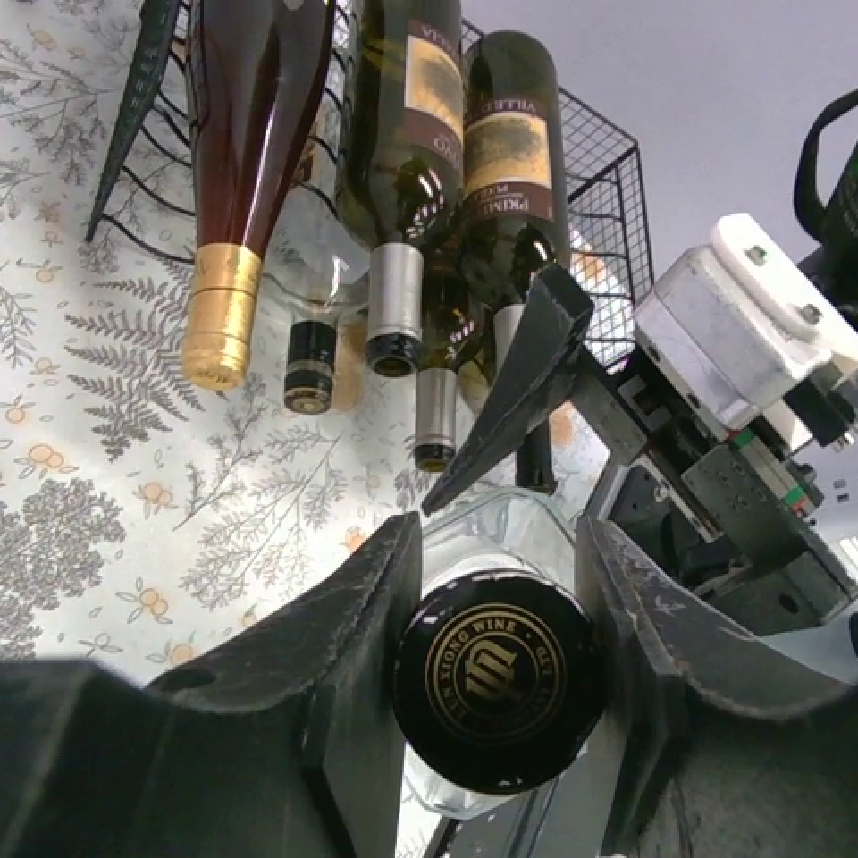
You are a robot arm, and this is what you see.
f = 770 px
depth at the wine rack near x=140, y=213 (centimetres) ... 49.3
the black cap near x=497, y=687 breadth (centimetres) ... 2.7
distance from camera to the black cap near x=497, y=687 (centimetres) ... 9.8
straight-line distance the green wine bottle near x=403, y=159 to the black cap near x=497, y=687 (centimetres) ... 37.8
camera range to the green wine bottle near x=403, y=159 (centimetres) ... 42.3
